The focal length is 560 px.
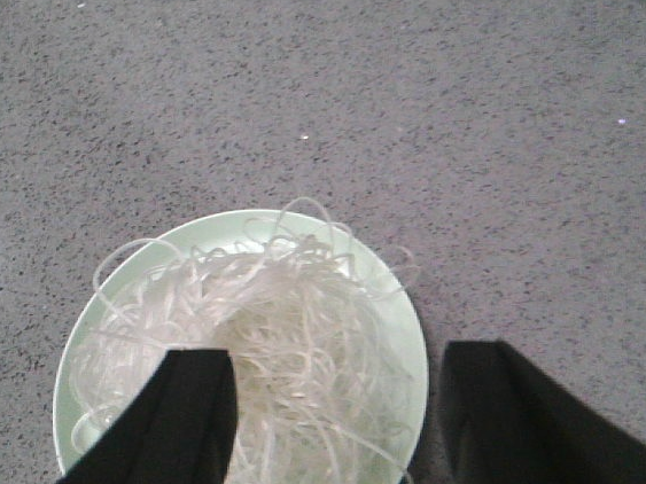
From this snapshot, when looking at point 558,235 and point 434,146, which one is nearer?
point 558,235

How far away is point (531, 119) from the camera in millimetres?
376

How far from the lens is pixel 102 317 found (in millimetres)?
304

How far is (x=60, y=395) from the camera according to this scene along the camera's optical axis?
283 millimetres

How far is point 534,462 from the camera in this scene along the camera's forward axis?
0.264 feet

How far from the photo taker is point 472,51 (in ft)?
1.332

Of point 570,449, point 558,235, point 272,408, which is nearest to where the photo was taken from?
point 570,449

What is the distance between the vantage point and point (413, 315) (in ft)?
0.956

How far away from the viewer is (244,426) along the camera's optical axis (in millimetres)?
232

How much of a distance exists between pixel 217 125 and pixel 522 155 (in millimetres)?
202

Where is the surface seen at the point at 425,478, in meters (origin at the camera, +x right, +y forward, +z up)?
(0.049, 0.276, -0.114)

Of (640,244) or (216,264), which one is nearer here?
(216,264)

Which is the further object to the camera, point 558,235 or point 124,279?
point 558,235

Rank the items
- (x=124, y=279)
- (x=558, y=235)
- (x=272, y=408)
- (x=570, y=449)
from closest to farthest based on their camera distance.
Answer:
(x=570, y=449) → (x=272, y=408) → (x=124, y=279) → (x=558, y=235)

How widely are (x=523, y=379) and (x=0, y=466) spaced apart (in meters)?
0.287

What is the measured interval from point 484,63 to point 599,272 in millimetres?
168

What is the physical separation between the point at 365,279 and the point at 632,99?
22.8 centimetres

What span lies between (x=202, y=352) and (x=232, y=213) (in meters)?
0.225

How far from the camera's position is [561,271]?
0.325 meters

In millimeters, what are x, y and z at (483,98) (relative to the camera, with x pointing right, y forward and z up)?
(110, 385, 98)

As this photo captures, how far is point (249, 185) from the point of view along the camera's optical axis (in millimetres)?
358

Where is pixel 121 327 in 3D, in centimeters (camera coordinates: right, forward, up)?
(-9.1, 25.7, -3.9)

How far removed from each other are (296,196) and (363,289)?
0.257ft
